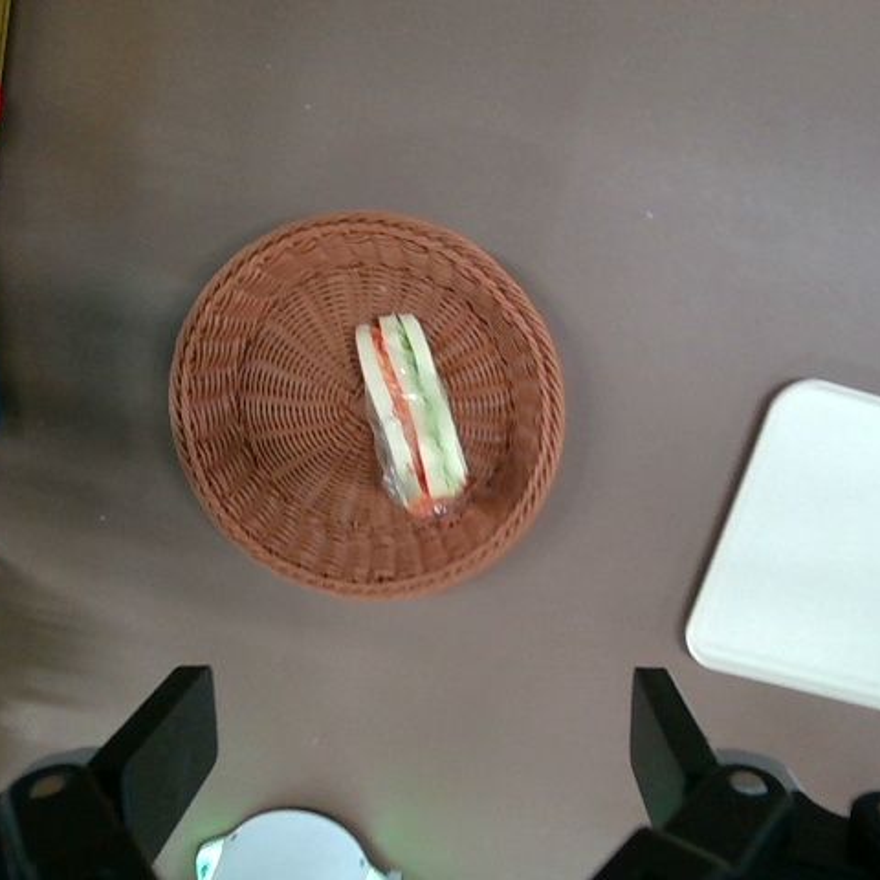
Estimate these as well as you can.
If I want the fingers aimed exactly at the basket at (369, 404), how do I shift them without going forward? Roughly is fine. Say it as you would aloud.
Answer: Left by sixty-six millimetres; up by twenty-seven millimetres
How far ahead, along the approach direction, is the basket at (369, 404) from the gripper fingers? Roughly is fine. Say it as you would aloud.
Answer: Three hundred fifty-four millimetres
